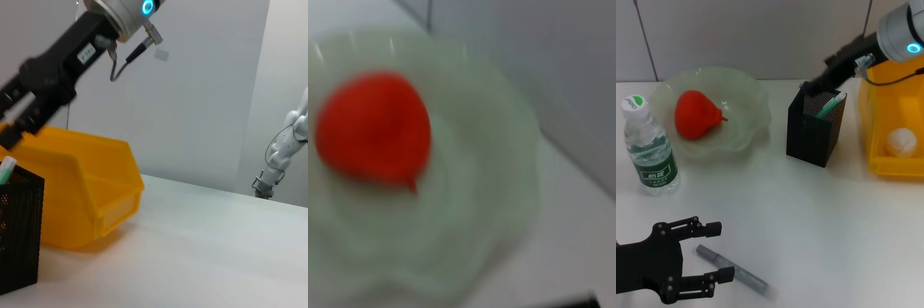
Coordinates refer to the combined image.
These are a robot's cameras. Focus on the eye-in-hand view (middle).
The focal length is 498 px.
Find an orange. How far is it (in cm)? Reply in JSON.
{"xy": [374, 128], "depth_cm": 35.2}
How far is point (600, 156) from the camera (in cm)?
39.8
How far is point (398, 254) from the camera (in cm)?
35.4
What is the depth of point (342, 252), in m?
0.35
